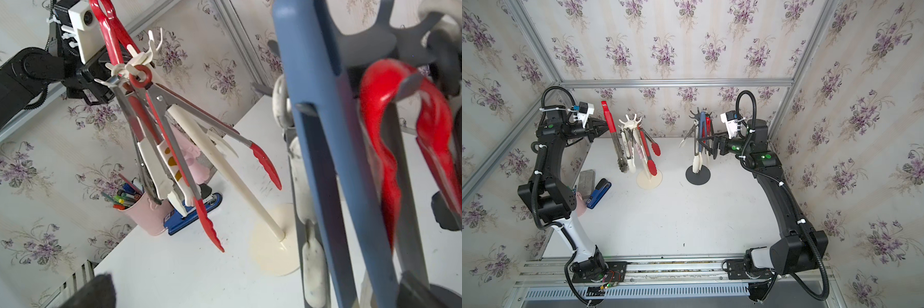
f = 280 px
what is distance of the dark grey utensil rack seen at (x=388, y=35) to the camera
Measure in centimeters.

around 12.2 cm

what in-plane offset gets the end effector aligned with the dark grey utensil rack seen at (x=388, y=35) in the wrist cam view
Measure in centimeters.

5.9 cm right / 6.8 cm up

